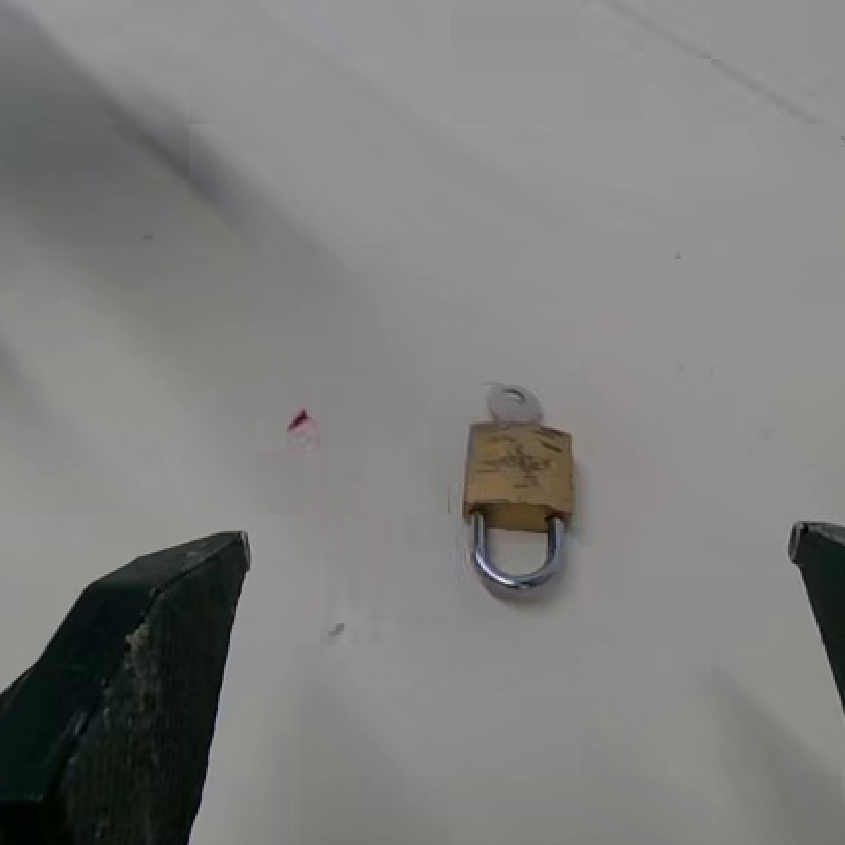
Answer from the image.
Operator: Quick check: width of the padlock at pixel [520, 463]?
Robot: 2 centimetres or so.
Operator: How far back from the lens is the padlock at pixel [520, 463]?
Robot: Maybe 17 centimetres.
